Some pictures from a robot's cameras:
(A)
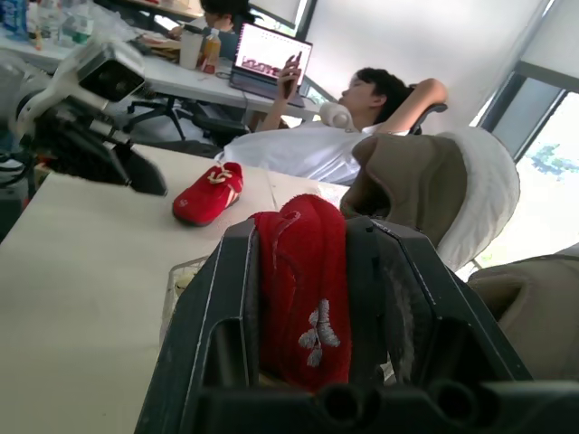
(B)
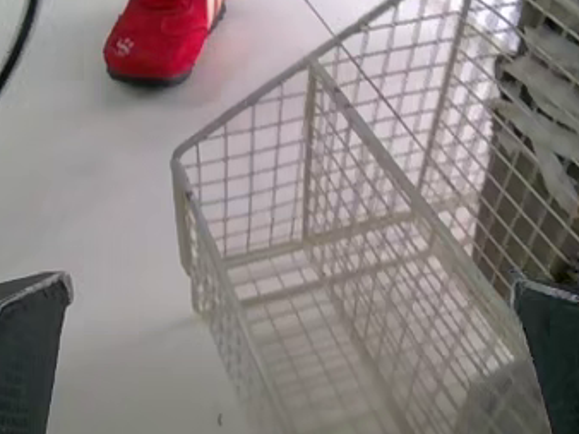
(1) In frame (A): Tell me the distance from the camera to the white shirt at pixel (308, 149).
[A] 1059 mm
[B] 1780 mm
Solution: A
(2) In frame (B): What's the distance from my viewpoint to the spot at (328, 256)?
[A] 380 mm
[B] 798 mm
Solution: A
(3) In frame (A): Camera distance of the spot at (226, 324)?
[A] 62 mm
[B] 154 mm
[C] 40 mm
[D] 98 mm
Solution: A
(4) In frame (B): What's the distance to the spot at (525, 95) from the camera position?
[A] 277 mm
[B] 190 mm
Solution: A
